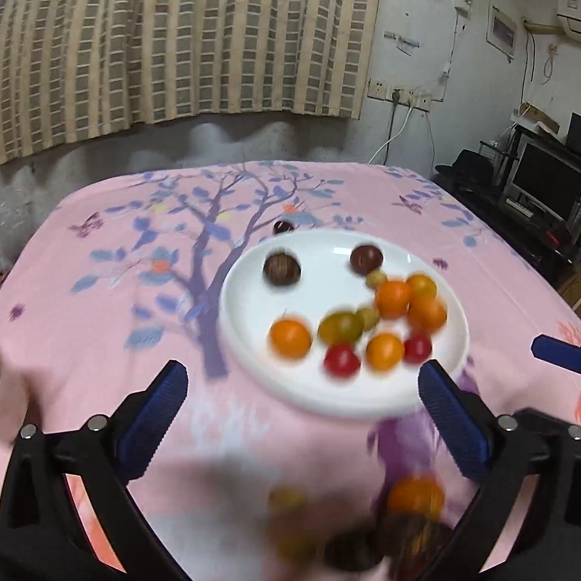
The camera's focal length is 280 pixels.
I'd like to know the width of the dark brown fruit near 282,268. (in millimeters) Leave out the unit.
41
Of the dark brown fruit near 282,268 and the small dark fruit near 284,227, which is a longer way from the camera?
small dark fruit
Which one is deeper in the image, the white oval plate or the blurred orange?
white oval plate
